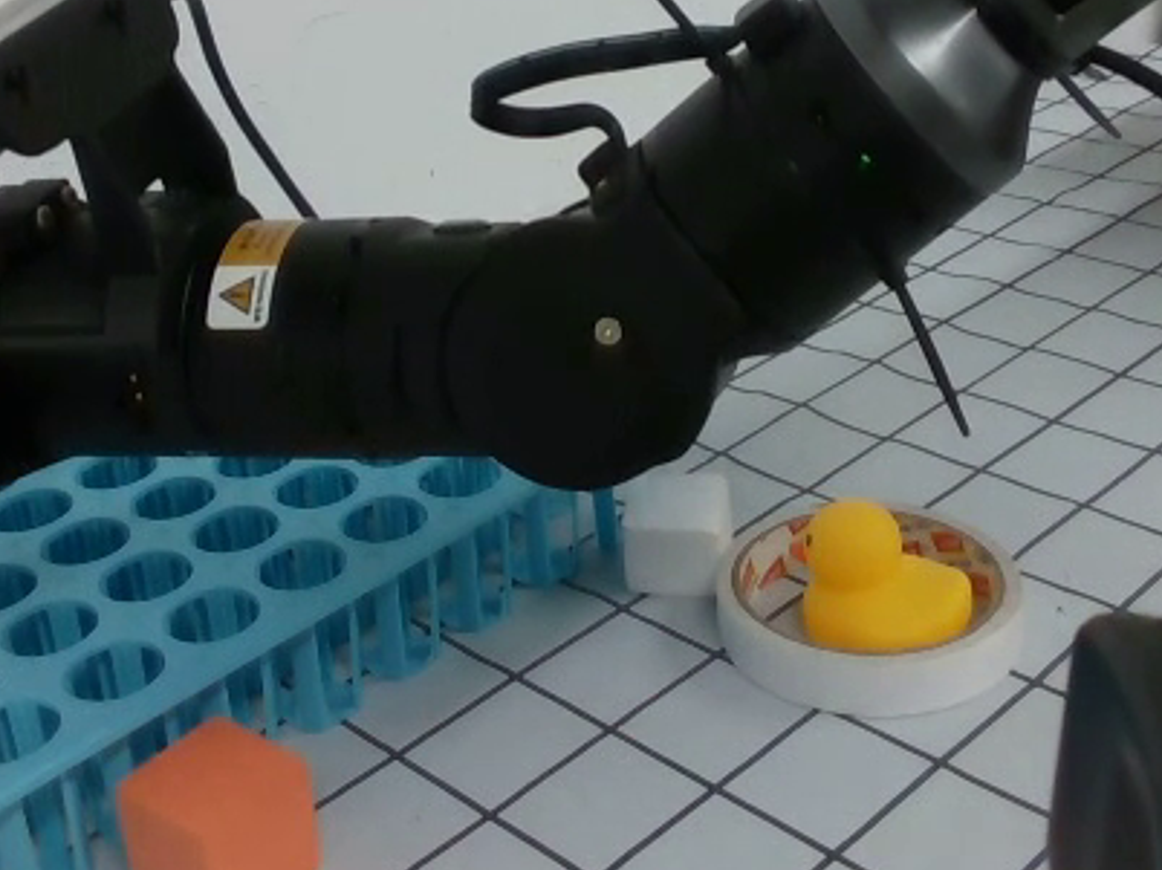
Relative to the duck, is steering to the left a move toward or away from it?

away from

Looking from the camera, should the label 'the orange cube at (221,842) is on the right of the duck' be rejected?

yes

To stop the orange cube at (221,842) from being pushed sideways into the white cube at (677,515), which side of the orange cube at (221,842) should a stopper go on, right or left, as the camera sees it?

right

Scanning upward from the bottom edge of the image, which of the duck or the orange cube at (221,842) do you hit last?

the duck

